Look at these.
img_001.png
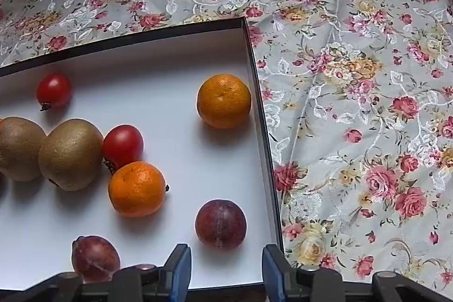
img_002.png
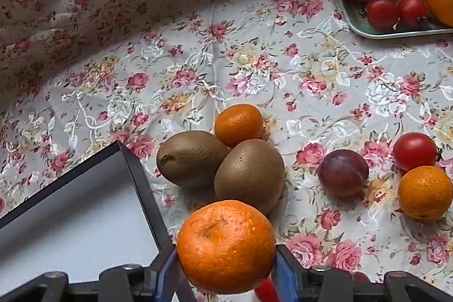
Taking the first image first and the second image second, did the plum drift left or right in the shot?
right

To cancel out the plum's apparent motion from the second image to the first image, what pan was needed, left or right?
left

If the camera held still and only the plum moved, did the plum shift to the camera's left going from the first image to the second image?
no

